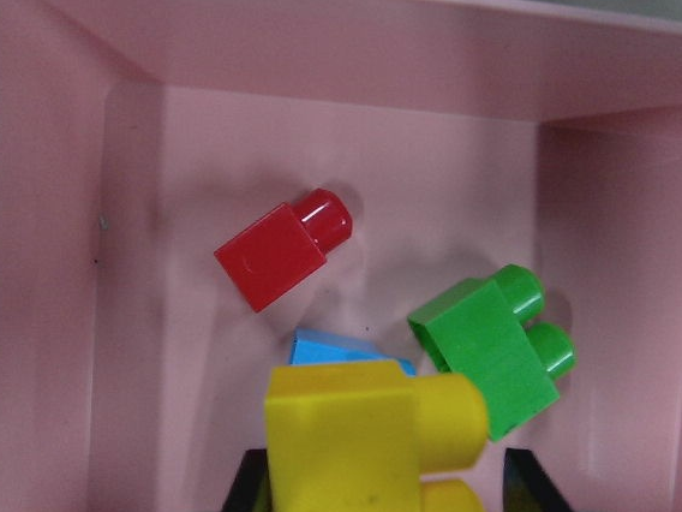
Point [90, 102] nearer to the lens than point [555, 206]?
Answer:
Yes.
